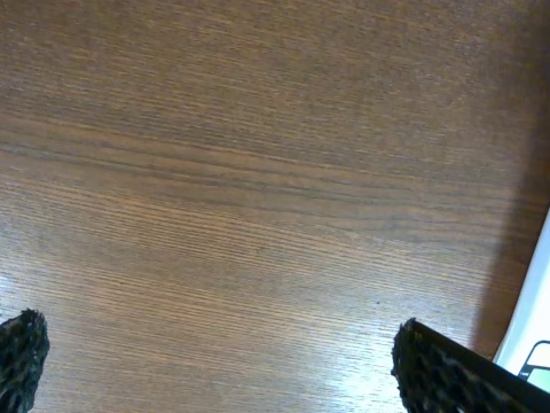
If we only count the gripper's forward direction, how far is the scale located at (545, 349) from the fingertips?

about 0.085 m

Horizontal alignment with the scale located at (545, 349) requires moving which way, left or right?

right

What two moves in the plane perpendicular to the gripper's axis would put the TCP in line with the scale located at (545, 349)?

0.184 m to the right, 0.095 m down

